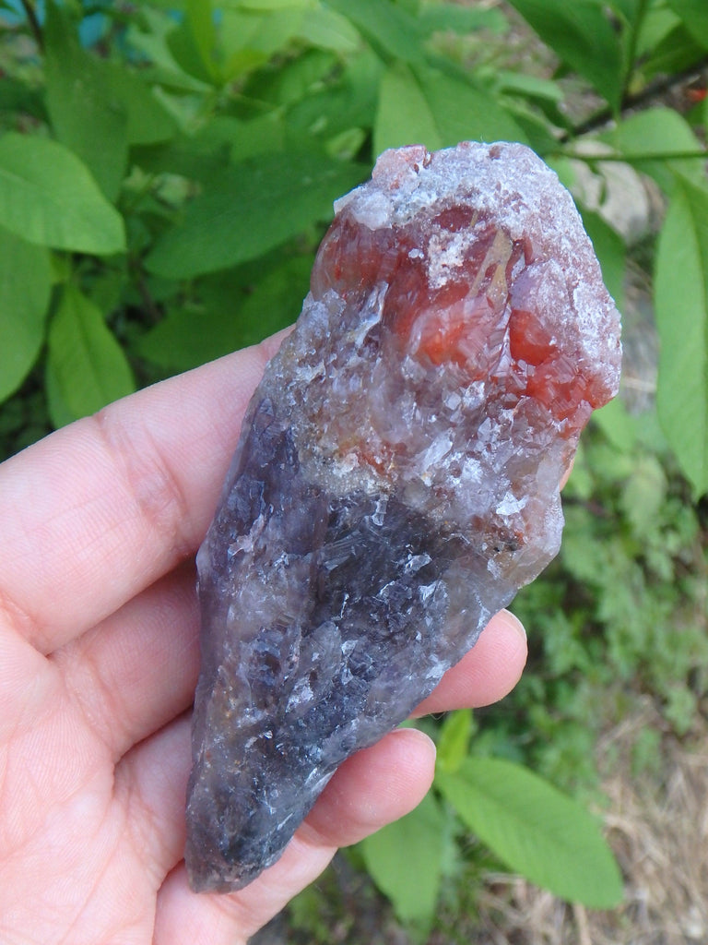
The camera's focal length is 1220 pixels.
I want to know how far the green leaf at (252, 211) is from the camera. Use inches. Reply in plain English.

The green leaf at (252, 211) lies at roughly 12.5 inches from the camera.

